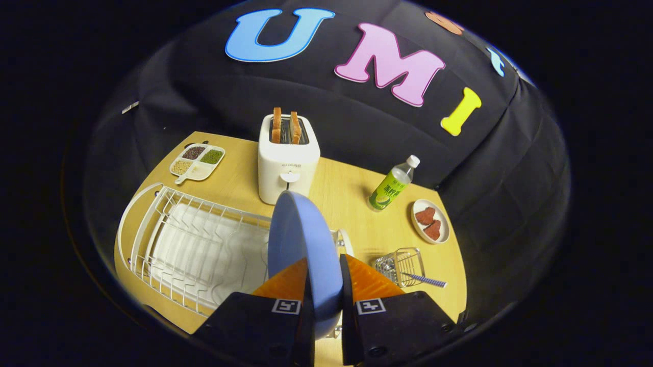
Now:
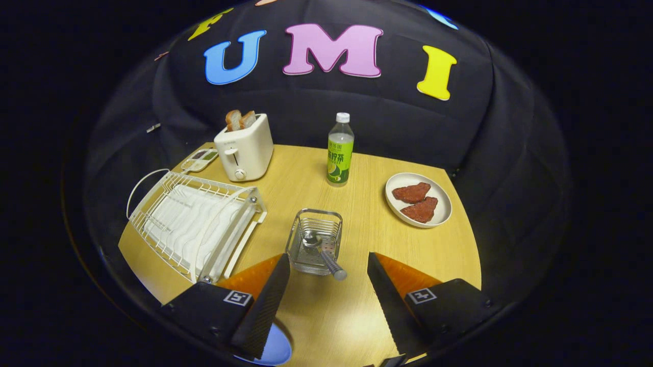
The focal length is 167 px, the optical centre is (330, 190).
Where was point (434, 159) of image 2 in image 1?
[425, 179]
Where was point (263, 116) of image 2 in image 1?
[305, 122]
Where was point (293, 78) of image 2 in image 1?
[339, 81]
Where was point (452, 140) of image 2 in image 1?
[444, 166]
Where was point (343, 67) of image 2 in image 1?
[395, 88]
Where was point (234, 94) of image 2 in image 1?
[256, 77]
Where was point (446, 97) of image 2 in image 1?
[456, 133]
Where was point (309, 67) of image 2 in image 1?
[364, 76]
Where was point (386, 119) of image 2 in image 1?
[405, 143]
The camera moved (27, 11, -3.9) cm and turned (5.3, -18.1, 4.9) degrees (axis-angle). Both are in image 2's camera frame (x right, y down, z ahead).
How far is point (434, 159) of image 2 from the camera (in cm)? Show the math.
Same point in image 1: (425, 179)
Lens distortion: too large to triangulate
Depth by eye ≈ 69.3 cm
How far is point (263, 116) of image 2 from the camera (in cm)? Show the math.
Same point in image 1: (305, 122)
Lens distortion: too large to triangulate
Depth by eye ≈ 45.6 cm
